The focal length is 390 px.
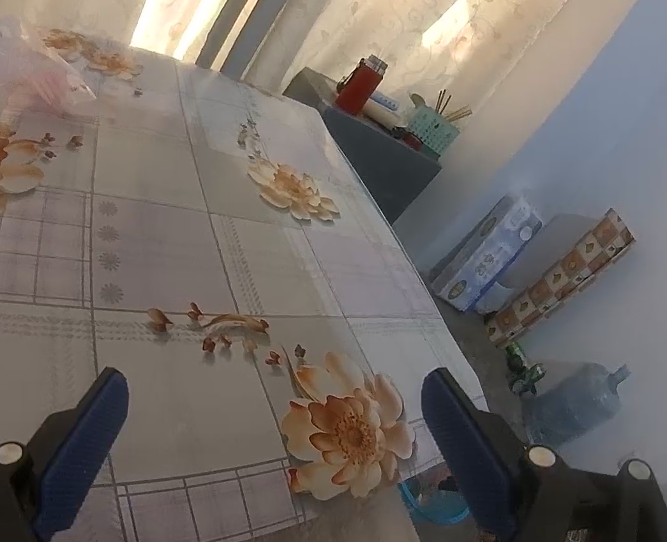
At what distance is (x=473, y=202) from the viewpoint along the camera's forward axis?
140.4 centimetres

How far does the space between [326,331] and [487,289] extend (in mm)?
1379

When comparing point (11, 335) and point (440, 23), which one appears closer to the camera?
point (11, 335)

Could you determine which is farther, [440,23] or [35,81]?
[440,23]

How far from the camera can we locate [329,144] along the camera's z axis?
1.864 ft

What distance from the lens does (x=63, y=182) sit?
228 millimetres

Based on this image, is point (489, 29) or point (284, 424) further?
point (489, 29)

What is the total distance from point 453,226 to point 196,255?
1.344 meters

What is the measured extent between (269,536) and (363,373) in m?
0.142

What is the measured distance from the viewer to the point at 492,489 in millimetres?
72

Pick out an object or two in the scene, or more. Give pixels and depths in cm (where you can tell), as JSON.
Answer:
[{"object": "table", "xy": [154, 223], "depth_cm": 26.2}, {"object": "red flask", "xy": [357, 86], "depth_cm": 105.0}, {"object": "clear plastic bag", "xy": [8, 90]}, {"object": "dark cabinet", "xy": [378, 160], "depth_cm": 121.0}]

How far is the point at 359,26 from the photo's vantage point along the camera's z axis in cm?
112.9

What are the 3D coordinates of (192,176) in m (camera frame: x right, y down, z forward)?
(-0.123, -0.084, 0.325)

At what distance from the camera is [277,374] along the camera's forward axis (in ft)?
0.799

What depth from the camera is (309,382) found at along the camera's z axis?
25.4 centimetres

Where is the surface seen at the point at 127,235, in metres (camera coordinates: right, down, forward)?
(-0.138, -0.024, 0.239)

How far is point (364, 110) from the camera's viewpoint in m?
1.141

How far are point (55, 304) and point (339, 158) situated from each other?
453 mm
